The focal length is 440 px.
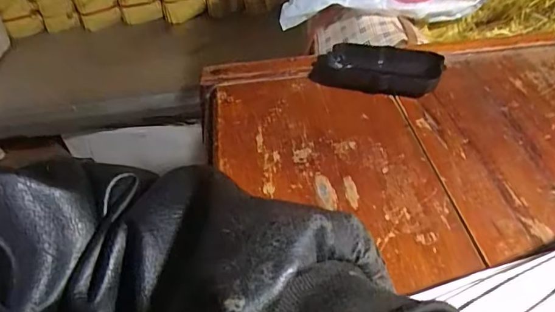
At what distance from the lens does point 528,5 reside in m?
0.508

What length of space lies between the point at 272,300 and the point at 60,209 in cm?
15.4

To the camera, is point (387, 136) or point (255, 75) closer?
point (387, 136)

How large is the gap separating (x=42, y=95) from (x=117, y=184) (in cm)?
127.6

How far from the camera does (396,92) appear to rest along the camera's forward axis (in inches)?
16.81

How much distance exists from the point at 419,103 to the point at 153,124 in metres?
0.919

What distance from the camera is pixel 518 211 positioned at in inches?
12.80

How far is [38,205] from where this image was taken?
0.796ft

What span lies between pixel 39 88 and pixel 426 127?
131.0 centimetres

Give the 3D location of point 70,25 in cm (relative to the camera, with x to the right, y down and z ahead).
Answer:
(-58.0, -36.5, 121.8)

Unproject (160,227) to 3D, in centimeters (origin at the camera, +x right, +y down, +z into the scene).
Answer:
(-6.1, 3.7, 22.8)

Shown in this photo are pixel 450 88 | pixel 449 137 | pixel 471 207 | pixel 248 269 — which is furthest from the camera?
pixel 450 88

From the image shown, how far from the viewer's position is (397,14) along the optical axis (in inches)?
22.83

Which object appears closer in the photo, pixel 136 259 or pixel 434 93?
pixel 136 259

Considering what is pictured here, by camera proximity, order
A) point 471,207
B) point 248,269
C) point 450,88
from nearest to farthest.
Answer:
1. point 248,269
2. point 471,207
3. point 450,88

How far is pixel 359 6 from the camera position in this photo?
57.9 cm

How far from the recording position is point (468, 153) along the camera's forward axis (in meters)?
0.372

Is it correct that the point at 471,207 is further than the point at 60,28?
No

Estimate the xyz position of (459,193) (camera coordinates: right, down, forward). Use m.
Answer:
(0.143, 0.029, 0.342)

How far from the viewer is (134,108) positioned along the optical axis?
3.708ft

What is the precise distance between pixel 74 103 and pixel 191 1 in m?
0.435

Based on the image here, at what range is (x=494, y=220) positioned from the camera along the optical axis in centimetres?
32.0

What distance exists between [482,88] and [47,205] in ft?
1.324
